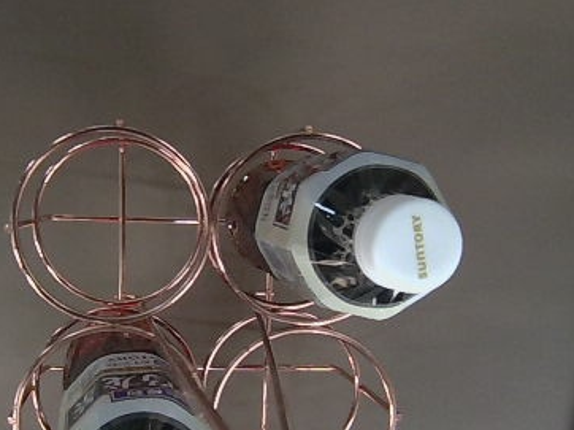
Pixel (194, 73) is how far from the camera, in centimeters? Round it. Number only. 48
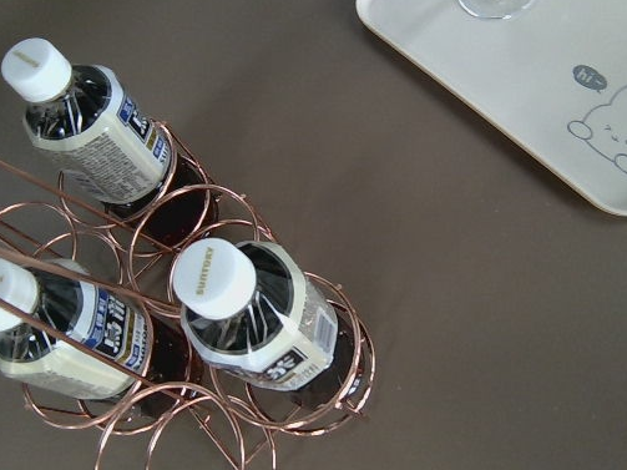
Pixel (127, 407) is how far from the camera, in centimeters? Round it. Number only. 34
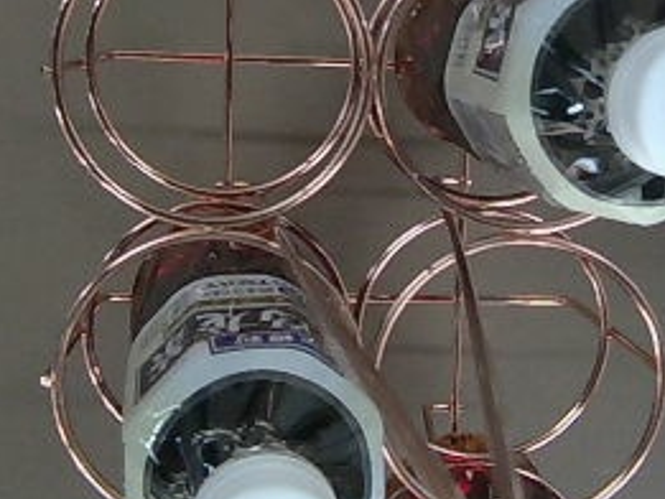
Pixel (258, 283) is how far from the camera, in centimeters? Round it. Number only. 34
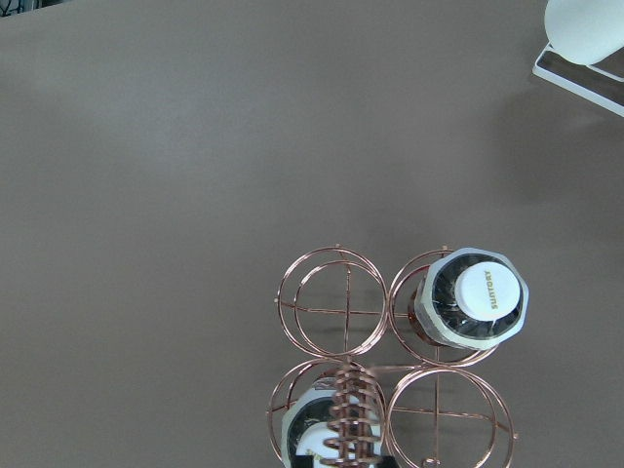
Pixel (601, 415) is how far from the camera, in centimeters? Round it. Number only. 42
